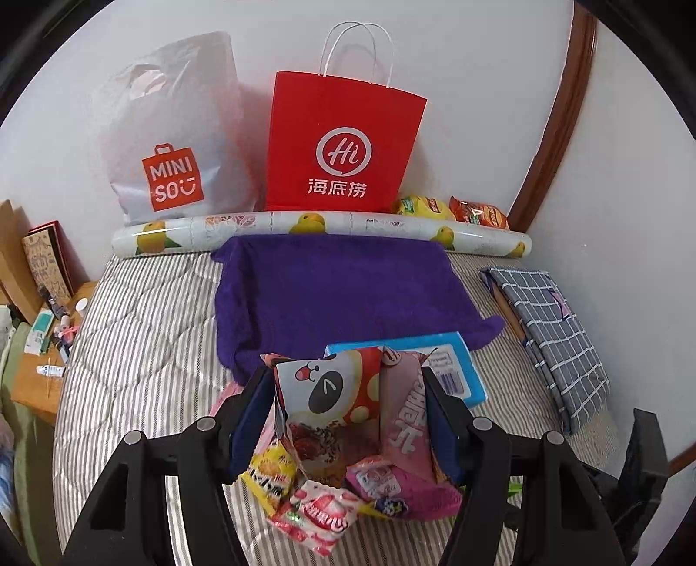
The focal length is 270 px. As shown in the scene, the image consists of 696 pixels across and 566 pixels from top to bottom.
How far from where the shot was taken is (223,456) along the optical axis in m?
0.06

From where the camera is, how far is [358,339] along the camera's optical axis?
12.76 inches

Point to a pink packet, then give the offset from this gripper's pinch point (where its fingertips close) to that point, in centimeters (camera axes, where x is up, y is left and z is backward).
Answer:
[409, 405], offset (-0.4, -2.5, 3.7)

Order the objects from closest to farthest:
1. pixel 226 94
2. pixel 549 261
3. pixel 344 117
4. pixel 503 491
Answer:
pixel 503 491 < pixel 226 94 < pixel 344 117 < pixel 549 261

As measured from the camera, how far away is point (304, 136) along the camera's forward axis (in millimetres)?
329

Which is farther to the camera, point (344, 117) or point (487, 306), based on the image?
point (487, 306)

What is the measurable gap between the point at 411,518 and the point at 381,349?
17.6cm

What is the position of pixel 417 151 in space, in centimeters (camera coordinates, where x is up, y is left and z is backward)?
(32.6, -16.1, -49.7)

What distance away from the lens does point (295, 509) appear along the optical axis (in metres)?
0.17

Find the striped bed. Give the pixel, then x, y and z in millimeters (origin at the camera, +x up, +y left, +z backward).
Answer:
(143, 348), at (-57, 244, -256)

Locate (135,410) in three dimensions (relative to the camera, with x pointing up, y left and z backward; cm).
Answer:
(-11.6, 22.5, -20.5)

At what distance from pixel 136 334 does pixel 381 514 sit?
338 mm

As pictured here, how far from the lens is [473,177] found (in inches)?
22.41

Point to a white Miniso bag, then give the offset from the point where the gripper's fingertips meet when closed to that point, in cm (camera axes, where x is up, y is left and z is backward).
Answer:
[173, 144], offset (24.4, 22.5, -12.5)

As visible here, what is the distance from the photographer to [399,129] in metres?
0.34

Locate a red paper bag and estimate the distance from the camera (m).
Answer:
(343, 144), 0.349 m

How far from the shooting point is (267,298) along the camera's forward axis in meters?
0.34

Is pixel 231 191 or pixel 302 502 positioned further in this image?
pixel 231 191

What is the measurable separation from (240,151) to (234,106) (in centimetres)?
7.3

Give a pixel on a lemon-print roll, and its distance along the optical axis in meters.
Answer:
(321,227), 0.392 meters

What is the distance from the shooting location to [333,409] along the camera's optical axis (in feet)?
0.29

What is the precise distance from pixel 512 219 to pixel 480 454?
833 millimetres

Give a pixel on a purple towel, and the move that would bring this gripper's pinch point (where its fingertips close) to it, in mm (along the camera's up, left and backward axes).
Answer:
[339,296], offset (43, 6, -238)
